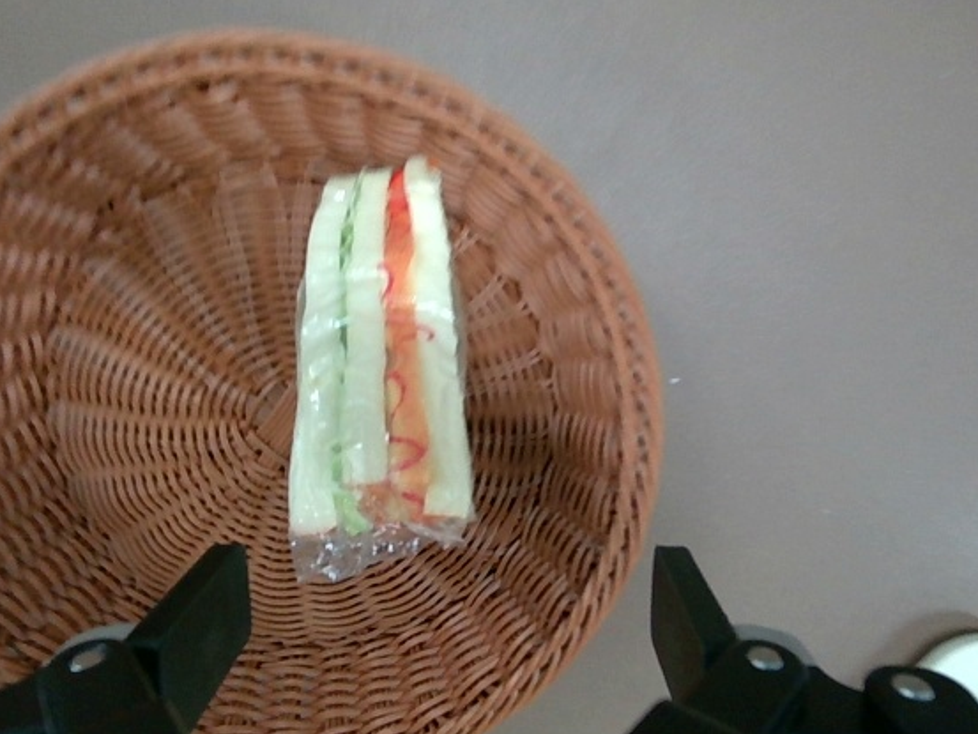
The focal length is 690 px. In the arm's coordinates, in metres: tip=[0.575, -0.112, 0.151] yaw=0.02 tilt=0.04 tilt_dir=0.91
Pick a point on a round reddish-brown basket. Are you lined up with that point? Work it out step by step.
Round reddish-brown basket: at (122, 223)
Spot straight below the gripper: (460, 507)
Offset right in the image: about -0.139 m
Offset up in the image: about 0.085 m
Image right, in the arm's axes = (cos(yaw), sin(yaw)) = (cos(0.02), sin(0.02)) = (1.000, 0.020)
Image up, in the arm's axes = (-sin(yaw), cos(yaw)) = (-0.020, 1.000)
Move = offset right * image right + offset up * image up = -0.139 * (1.000, 0.020) + 0.085 * (-0.020, 1.000) = (-0.141, 0.082) m
Goal = tip + move = (0.575, -0.112) + (-0.141, 0.082) = (0.434, -0.030) m
Distance to move = sqrt((-0.141)^2 + 0.082^2) = 0.163 m
Lined up (within 0.02 m)? 0.163 >= 0.02, so no
